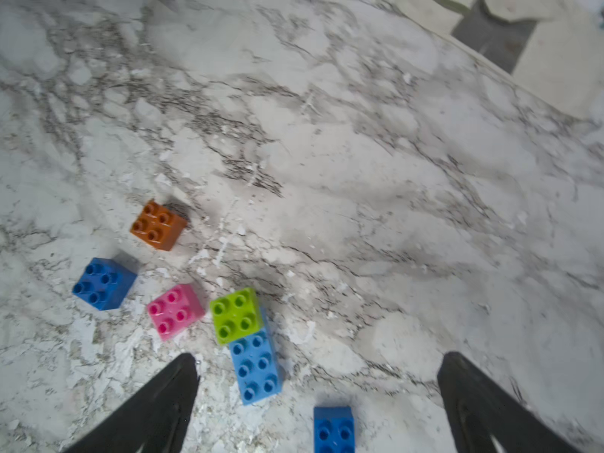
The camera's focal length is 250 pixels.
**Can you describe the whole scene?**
Several studded toy bricks in orange-brown, pink, green and shades of blue lie on a white and grey marble-patterned surface, mostly toward the lower left. Two dark gripper fingers reach in from the bottom edge. A pale item with a grey patch is partly visible at the top right.

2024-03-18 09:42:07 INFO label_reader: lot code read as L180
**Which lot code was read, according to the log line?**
The lot code was read as L180.

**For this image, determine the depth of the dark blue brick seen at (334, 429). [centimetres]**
19.3 cm

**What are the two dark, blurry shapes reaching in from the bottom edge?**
They are the fingers of the gripper.

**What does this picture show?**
It shows a handful of colourful studded toy bricks on a marble-patterned surface, seen from above with dark gripper fingers at the bottom edge.

